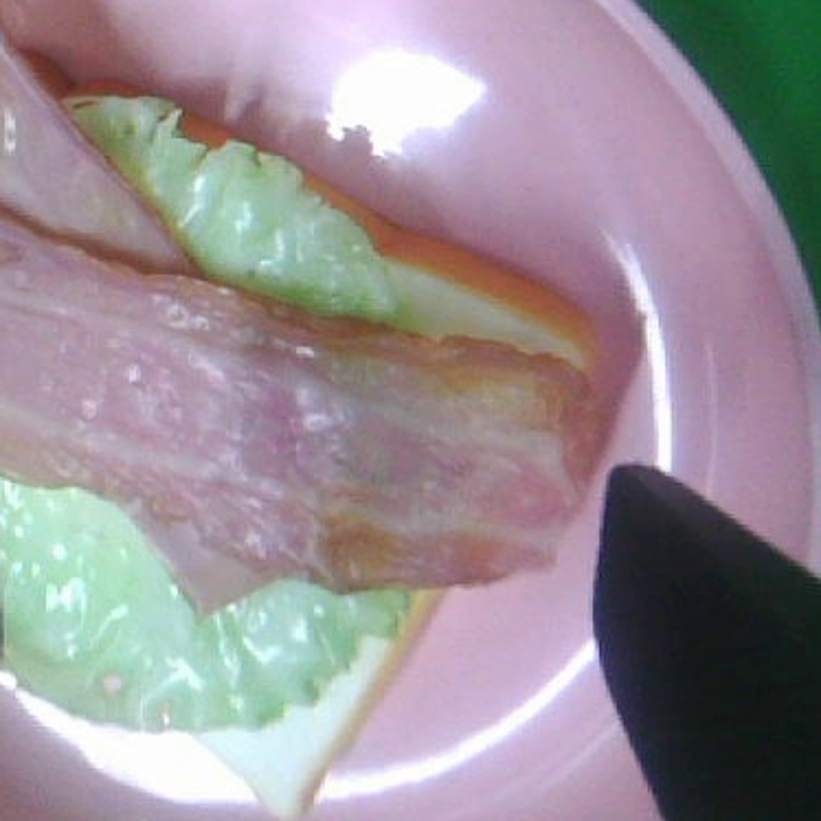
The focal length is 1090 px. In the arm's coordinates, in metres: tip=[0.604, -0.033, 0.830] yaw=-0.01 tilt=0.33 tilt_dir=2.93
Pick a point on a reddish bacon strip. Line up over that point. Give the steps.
Reddish bacon strip: at (339, 455)
Going straight down, the gripper lands at: (383, 383)
Error right in the image ≈ -0.007 m
Error up in the image ≈ -0.013 m
Image right, in the arm's axes = (cos(yaw), sin(yaw)) = (cos(-0.01), sin(-0.01)) = (1.000, -0.010)
Image up, in the arm's axes = (-sin(yaw), cos(yaw)) = (0.010, 1.000)
Move = error right × image right + error up × image up = -0.007 × (1.000, -0.010) + (-0.013) × (0.010, 1.000) = (-0.007, -0.013) m
Target = tip + move = (0.604, -0.033) + (-0.007, -0.013) = (0.597, -0.046) m
Length of the move = √((-0.007)² + (-0.013)²) = 0.015 m
Already lined up (within 0.02 m)? 0.015 < 0.02, so yes
